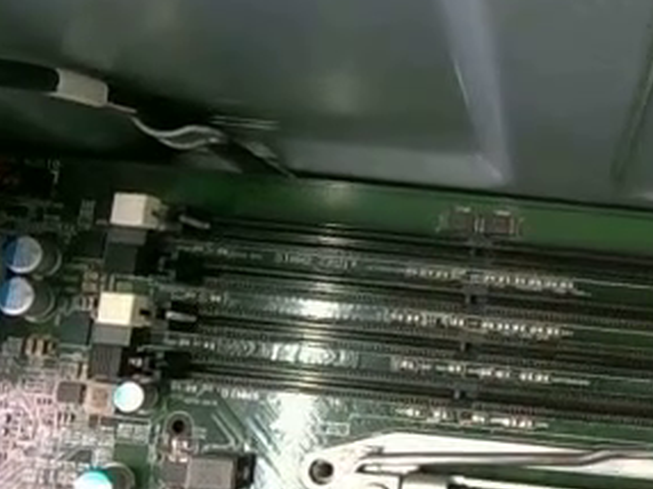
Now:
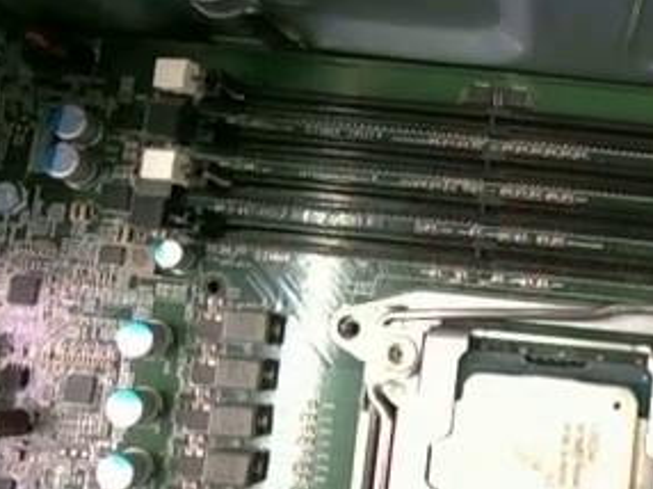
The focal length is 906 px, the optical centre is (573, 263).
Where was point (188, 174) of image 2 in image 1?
[148, 317]
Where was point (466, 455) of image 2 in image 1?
out of view
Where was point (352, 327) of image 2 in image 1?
[325, 470]
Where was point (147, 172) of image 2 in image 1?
[104, 316]
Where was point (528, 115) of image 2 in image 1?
[511, 246]
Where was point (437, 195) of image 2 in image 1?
[415, 330]
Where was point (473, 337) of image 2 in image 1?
[453, 484]
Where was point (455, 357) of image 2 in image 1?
out of view
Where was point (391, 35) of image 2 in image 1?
[366, 158]
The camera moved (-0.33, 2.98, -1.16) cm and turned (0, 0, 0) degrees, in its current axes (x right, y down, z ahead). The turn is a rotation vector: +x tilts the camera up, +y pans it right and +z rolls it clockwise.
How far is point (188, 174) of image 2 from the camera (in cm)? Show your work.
Same point in image 1: (148, 317)
Lens distortion: small
With the camera's turn undone = (148, 317) rotated by (0, 0, 0) degrees = (148, 317)
Parallax in y = 317 - 174 = 143 px
Pixels from centre = 317 - 263 = 54 px
Depth = (focal length * move down - pixels from centre * move ahead) / parallax = (906 * 2.98 - 54 * (-1.16)) / 143 = (2699.88 - (-62.64)) / 143 = 2762.52 / 143 = 19.3 cm
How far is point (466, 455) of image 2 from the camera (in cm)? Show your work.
Same point in image 1: out of view, so can't triangulate
Estimated depth ≈ 19.5 cm
